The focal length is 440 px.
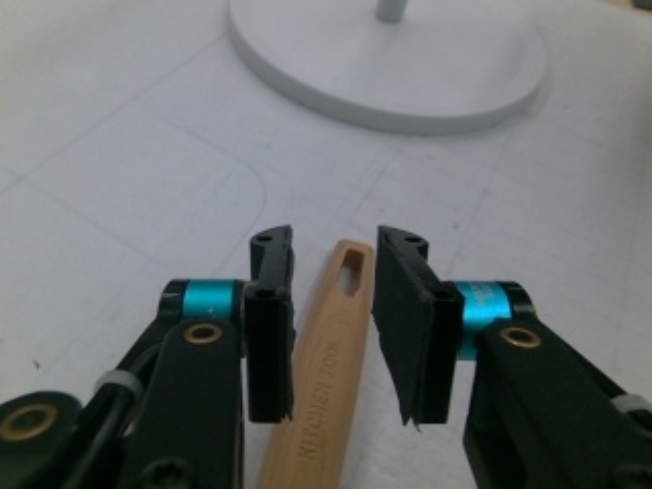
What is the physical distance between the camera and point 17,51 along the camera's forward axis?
0.234 metres

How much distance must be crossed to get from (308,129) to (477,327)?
176 millimetres

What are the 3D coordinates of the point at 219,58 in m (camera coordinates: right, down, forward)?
(-0.064, -0.111, 0.258)

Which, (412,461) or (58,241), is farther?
(58,241)

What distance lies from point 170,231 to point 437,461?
0.133 meters

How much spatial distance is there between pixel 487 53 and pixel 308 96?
126mm

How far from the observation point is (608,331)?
0.629 ft

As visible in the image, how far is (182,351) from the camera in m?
0.066

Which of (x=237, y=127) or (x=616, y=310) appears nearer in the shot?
(x=616, y=310)

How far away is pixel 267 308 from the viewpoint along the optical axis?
76 millimetres

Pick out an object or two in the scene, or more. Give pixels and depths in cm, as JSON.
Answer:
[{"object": "wooden-handled scoop", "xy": [322, 375], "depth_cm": 14.1}]

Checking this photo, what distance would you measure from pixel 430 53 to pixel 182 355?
0.264 metres

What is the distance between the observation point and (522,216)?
0.728ft

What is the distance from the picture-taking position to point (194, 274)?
17.4 centimetres

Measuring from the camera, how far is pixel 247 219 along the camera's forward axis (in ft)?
0.636

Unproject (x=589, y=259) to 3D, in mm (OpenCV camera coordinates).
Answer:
(121, 7, 213)

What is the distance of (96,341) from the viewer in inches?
5.97

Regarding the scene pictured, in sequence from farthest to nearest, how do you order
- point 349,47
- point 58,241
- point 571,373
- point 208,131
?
point 349,47 → point 208,131 → point 58,241 → point 571,373
